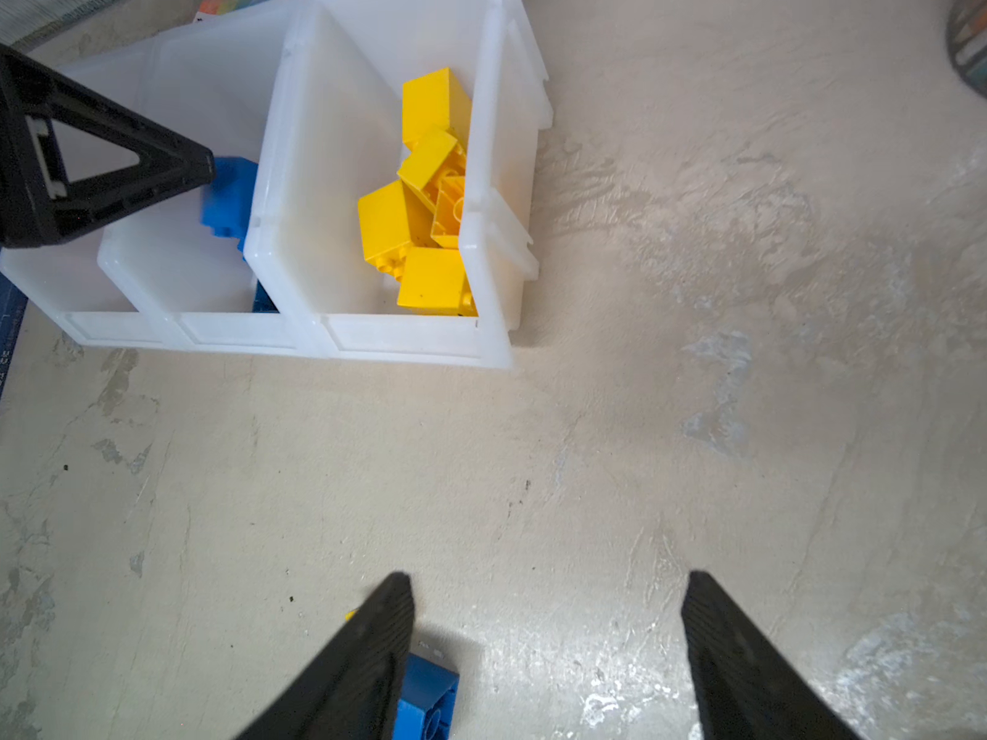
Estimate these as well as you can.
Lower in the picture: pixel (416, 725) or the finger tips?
In the picture, pixel (416, 725) appears lower than the finger tips.
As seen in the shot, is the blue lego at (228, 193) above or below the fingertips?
In the shot, the blue lego at (228, 193) is above the fingertips.
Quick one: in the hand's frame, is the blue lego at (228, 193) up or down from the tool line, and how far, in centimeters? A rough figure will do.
Shift 6 cm up.
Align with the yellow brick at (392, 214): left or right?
The answer is left.
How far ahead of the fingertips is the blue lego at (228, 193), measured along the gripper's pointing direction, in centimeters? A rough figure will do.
20 cm.
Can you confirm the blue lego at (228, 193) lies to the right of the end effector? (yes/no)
no
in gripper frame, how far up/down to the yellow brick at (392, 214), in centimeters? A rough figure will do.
It's 5 cm up in the gripper's frame.
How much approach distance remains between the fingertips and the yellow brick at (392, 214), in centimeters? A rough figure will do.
I'd say 19 cm.
